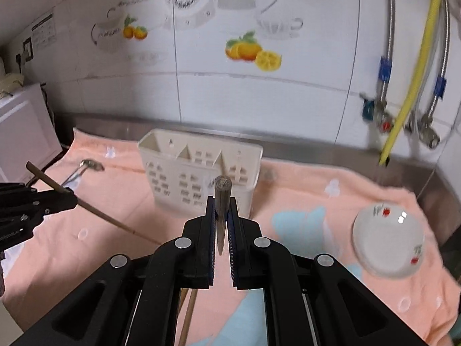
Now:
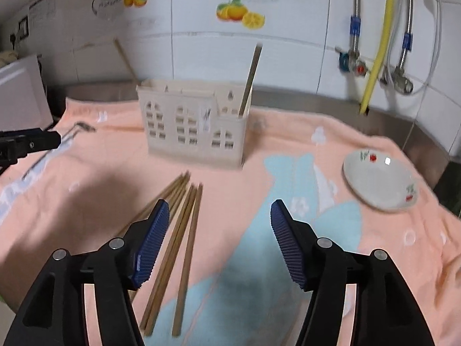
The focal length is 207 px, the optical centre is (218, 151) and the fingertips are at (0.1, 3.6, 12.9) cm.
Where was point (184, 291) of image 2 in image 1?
out of view
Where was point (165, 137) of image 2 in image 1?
[169, 194]
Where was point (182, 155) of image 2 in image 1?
[188, 212]
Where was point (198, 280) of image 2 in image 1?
[194, 340]
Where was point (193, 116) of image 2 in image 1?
[198, 183]
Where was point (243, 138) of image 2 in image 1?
[250, 205]
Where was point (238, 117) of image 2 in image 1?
[245, 188]
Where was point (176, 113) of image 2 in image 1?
[179, 178]
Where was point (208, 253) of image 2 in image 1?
[206, 317]
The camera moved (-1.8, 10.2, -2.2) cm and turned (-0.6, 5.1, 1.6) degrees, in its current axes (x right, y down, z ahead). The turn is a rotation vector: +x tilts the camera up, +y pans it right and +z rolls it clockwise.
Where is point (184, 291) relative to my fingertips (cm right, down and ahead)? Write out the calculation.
In image 1: out of view, so can't triangulate
Depth by eye: about 19.8 cm
Right of the camera: about -3.9 cm
Down from the camera: about 16.3 cm
From the fingertips = (right, down, depth) - fingertips = (-3.9, 16.3, 19.8) - (0.1, 3.6, 12.9) = (-4.0, 12.7, 6.9) cm
Between the fingers? no
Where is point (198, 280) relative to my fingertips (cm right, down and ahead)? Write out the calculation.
In image 1: (194, 340)
Lens distortion: too large to triangulate
Depth by eye: about 21.2 cm
Right of the camera: about -2.4 cm
Down from the camera: about 15.3 cm
From the fingertips = (right, down, depth) - fingertips = (-2.4, 15.3, 21.2) - (0.1, 3.6, 12.9) = (-2.5, 11.7, 8.3) cm
Between the fingers? no
